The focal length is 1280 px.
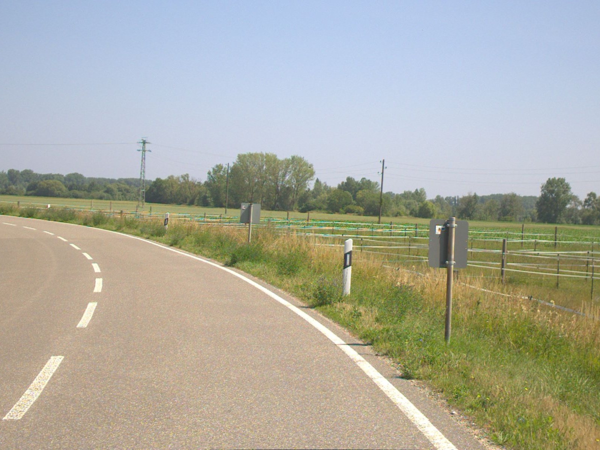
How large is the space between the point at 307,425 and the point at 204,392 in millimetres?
1763

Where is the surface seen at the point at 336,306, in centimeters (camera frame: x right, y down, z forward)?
(51, 114, 1797)

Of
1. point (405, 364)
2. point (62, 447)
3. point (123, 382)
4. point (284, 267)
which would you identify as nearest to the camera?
point (62, 447)

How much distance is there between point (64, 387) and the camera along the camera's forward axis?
10.6 metres

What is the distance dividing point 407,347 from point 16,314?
6779mm

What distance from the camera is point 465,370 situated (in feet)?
37.4

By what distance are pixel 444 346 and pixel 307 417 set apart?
4.26 metres

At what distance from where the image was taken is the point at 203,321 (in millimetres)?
16281

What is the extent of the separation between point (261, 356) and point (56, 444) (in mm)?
4577

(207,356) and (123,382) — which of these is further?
(207,356)

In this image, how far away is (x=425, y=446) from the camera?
26.4 feet

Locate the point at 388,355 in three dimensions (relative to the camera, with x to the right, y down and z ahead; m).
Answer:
(0.88, 1.29, 12.72)

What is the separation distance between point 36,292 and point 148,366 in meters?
10.1

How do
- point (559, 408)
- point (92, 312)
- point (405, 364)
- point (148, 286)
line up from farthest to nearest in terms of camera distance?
point (148, 286) > point (92, 312) > point (405, 364) > point (559, 408)

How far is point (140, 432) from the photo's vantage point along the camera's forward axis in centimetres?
855

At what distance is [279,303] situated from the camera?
61.8 ft

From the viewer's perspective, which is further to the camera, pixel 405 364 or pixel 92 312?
pixel 92 312

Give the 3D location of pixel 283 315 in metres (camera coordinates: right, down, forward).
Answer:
(-0.22, 1.19, 17.04)

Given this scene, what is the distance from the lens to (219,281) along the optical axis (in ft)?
77.5

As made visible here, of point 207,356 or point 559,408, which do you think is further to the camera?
point 207,356

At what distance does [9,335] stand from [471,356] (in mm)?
5550

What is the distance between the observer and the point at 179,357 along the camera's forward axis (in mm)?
12570

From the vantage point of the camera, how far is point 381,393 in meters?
10.3
